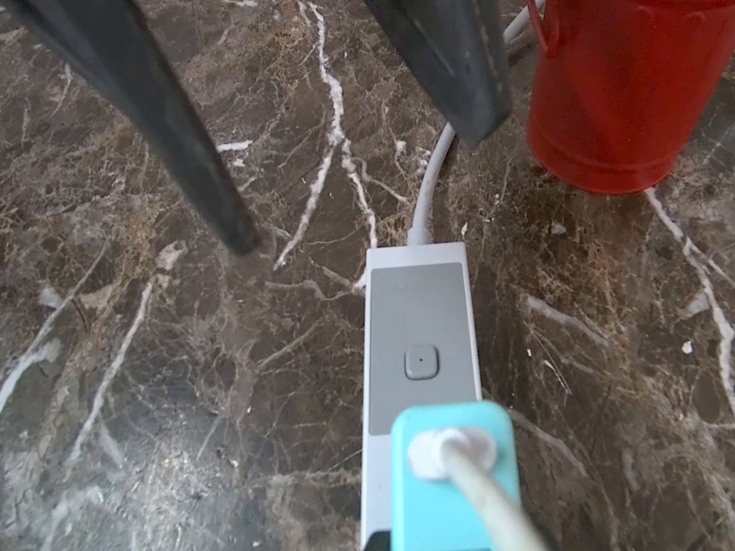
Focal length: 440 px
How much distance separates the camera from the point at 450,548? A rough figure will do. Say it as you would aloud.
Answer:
Eight centimetres
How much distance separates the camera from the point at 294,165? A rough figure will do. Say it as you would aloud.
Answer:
Twenty-seven centimetres
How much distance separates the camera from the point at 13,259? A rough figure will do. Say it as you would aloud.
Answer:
Twenty-seven centimetres
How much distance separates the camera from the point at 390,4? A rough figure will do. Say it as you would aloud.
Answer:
Eleven centimetres
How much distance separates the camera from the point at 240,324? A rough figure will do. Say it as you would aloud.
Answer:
Twenty-two centimetres
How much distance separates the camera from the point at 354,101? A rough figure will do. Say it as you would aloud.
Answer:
Twenty-nine centimetres
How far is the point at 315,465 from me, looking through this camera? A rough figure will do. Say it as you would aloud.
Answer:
Eighteen centimetres
